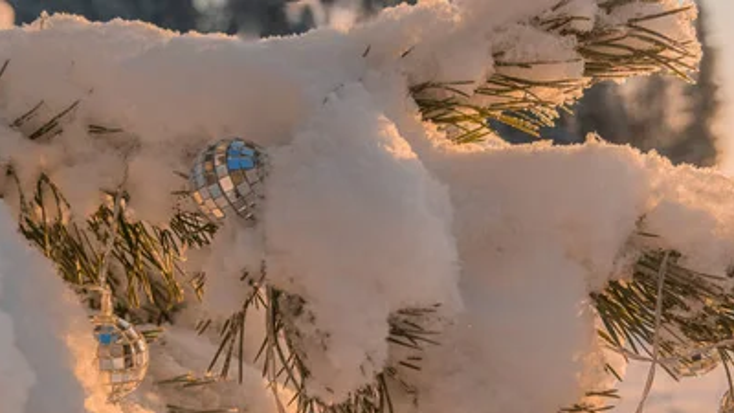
Prompt: wondering how long the hanging ornament @ (118, 351) is
Report lengths in millimetres. No need to be exact. Tell me briefly.
Response: 37 millimeters end to end.

Prompt: What is the direct line distance between the ornament hanging string @ (283, 408) and the hanging ornament @ (118, 351) (millimetres)? No need to be exact. Tell me briefly.
Response: Just about 58 millimeters.

